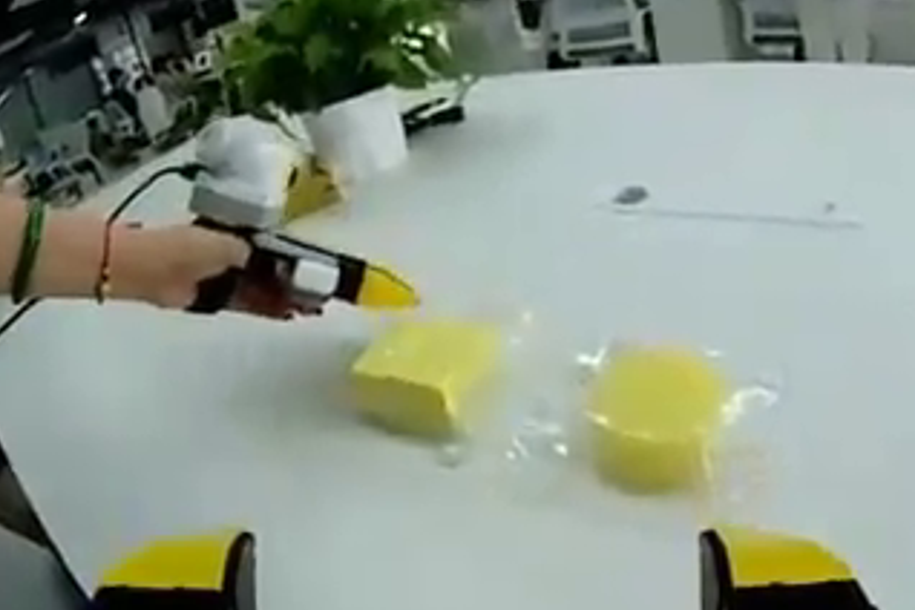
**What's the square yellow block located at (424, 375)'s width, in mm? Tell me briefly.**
About 95 millimetres.

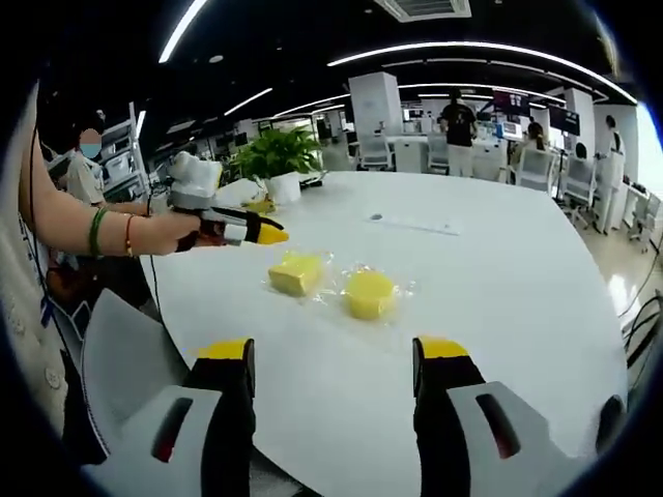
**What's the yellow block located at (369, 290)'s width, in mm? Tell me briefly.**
About 75 millimetres.

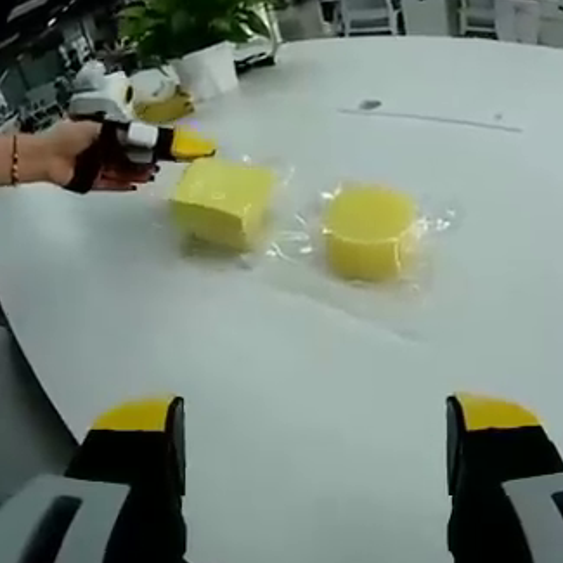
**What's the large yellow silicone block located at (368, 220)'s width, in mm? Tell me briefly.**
About 74 millimetres.

